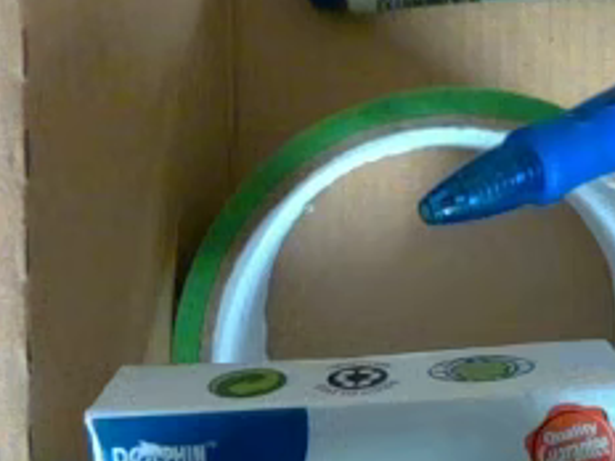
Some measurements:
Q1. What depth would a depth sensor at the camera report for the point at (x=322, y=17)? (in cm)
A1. I'd say 18.4 cm.

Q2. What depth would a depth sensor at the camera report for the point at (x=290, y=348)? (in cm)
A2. I'd say 18.9 cm.

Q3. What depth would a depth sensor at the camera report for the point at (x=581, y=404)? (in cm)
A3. I'd say 7.6 cm.

